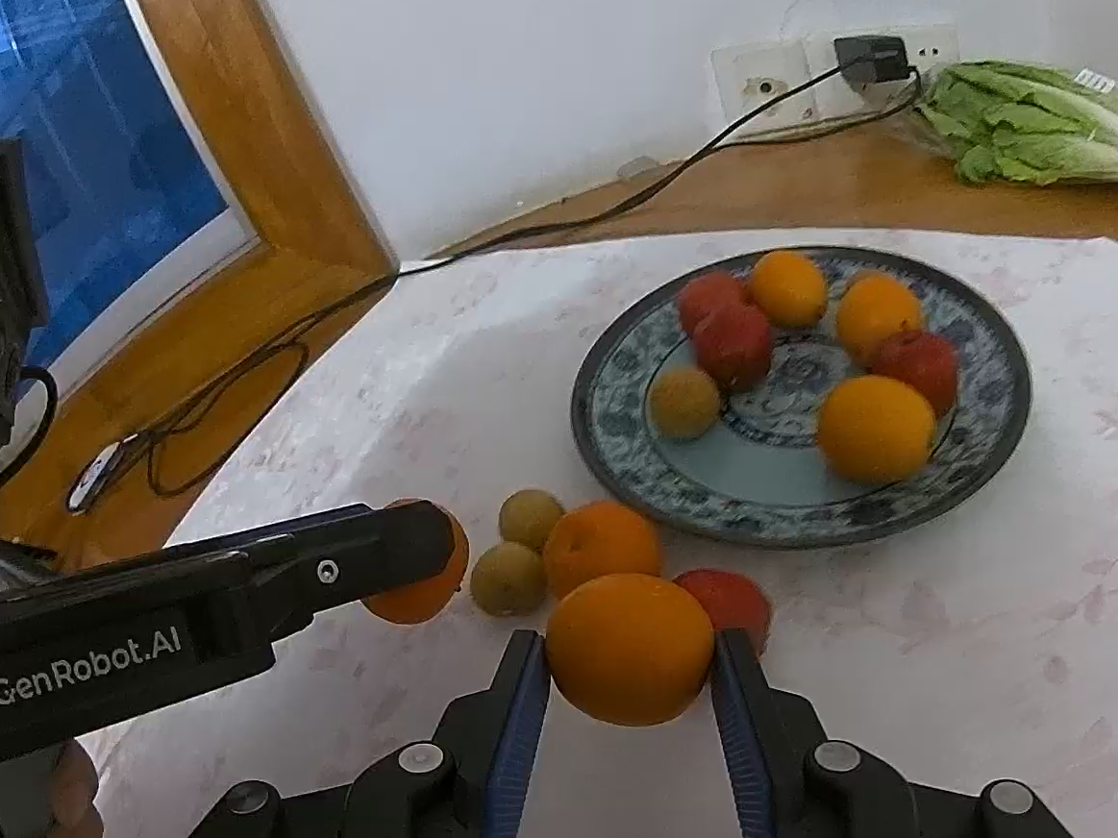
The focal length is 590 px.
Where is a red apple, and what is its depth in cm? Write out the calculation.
Pixel: (737, 602)
Edge pixels: (678, 575), (770, 625)
Apparent size = sqrt((770 - 678)**2 + (625 - 575)**2) = 105 px
Actual size ~ 2.7 cm
Depth = focal length * actual size / apparent size = 590 * 2.7 / 105 = 15.2 cm
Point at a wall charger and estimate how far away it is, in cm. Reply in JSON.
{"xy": [869, 60], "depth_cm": 35.9}
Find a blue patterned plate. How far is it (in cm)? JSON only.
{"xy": [997, 442], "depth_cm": 16.3}
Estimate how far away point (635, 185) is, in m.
0.45
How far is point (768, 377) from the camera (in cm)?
22.9
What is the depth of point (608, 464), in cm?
20.4
